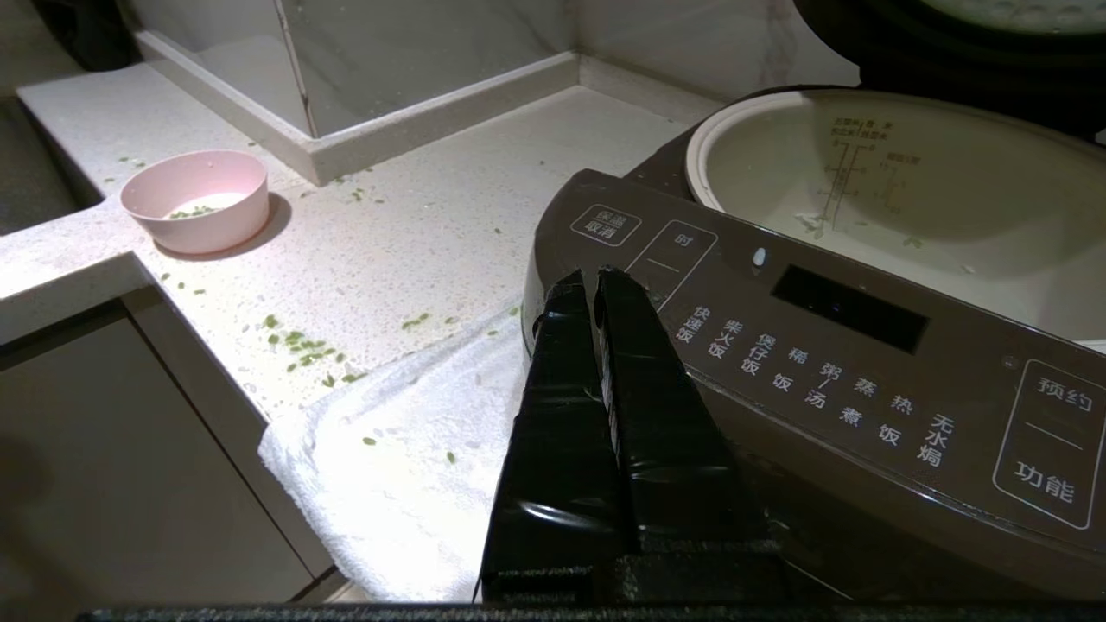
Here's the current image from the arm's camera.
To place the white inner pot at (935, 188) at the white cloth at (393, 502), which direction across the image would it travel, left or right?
left
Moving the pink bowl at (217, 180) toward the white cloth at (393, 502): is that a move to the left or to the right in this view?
right
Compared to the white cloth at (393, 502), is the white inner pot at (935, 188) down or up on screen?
up
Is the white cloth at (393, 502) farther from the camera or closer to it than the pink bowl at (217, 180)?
closer
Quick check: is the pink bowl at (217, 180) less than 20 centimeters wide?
Yes.
